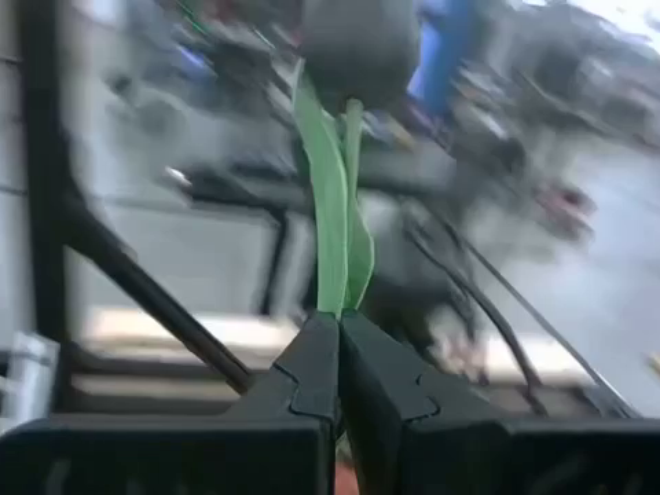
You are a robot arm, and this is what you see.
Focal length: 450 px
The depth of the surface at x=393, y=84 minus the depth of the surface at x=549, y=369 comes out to -62 centimeters.
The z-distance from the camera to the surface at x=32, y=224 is 33 centimeters.
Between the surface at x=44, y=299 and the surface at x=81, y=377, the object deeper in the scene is the surface at x=81, y=377.
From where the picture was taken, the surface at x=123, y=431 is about 3 centimeters away.
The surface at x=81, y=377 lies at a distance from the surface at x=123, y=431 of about 52 centimeters.
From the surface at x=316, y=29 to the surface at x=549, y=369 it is 76 centimeters.
